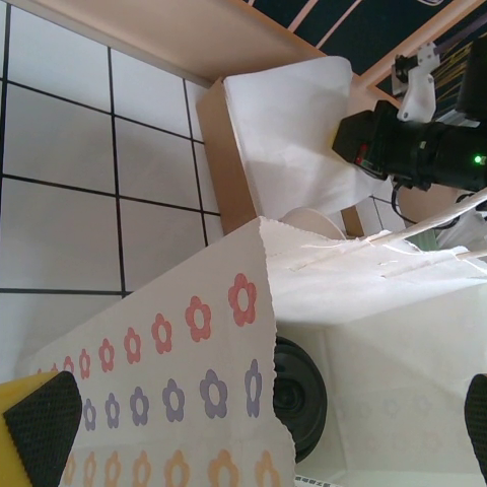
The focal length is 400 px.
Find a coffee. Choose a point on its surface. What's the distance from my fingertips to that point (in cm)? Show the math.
Where the fingertips would meet: pixel (272, 391), depth ≈ 9.4 cm
Coffee: pixel (301, 401), depth ≈ 28.4 cm
Ahead = object depth − fingertip depth = 28.4 − 9.4 = 19.0 cm
Right of the fingertips ≈ 2.3 cm
Down from the fingertips ≈ 7.6 cm
Total distance = √(ahead² + right² + down²) = √(19.0² + 2.3² + 7.6²) = 20.6 cm
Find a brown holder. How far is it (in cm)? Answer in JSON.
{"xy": [220, 152], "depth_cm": 48.3}
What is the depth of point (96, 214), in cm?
37.4
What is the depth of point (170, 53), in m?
0.53
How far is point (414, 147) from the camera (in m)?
0.38
